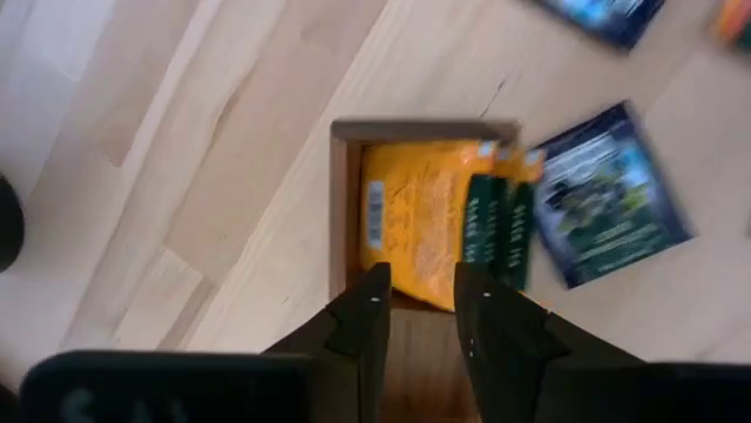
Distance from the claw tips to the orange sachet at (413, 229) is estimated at 2.1 inches.
